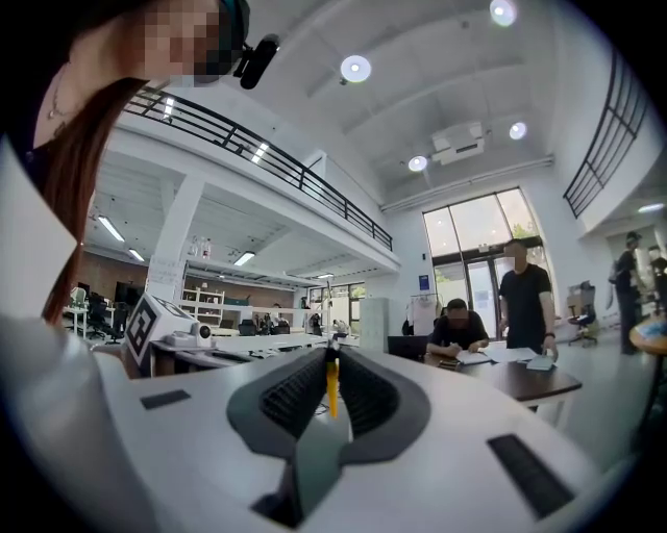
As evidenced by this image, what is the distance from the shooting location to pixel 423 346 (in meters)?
1.012

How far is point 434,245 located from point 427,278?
44.62 inches

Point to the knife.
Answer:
[331,383]

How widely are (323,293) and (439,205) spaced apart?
5.578m

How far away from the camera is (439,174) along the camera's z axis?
4112 millimetres

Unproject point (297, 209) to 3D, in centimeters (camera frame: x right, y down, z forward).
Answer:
(-53.9, -83.0, 217.4)

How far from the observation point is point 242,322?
3.767 meters

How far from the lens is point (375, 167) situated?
4663 millimetres

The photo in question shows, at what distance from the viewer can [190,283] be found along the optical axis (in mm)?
4528

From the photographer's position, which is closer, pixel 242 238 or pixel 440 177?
pixel 242 238

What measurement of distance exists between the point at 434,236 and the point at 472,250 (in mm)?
1243

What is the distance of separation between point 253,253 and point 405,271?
419.7cm

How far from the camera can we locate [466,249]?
3.807m

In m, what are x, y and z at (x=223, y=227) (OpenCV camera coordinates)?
(-1.980, -0.704, 2.423)

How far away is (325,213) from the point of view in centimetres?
249.0

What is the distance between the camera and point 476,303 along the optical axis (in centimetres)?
338.7

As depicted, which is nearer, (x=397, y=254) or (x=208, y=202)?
(x=208, y=202)

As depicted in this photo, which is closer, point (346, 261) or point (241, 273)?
point (241, 273)
